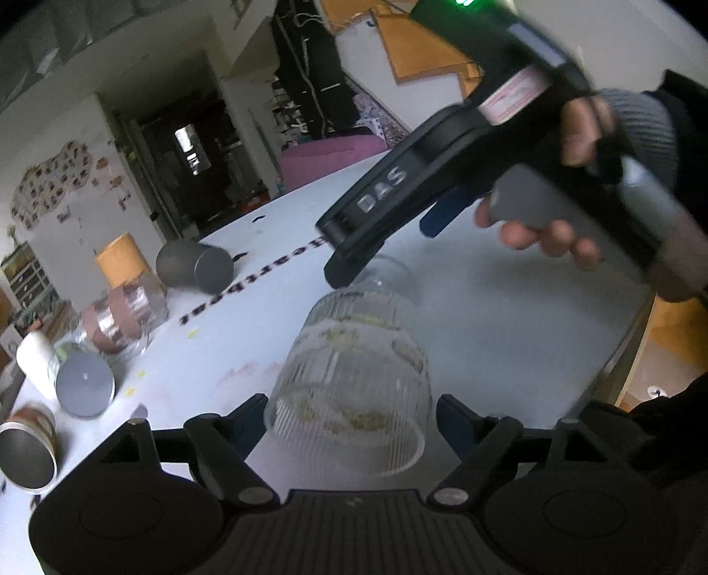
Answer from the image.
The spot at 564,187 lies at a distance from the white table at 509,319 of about 11 cm.
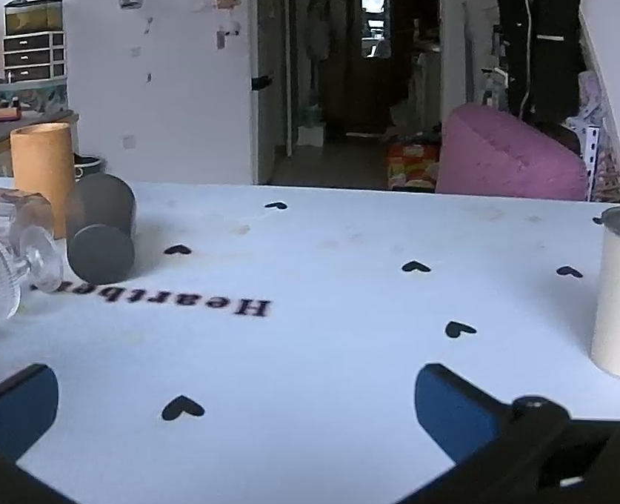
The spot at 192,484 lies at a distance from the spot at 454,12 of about 272 cm.
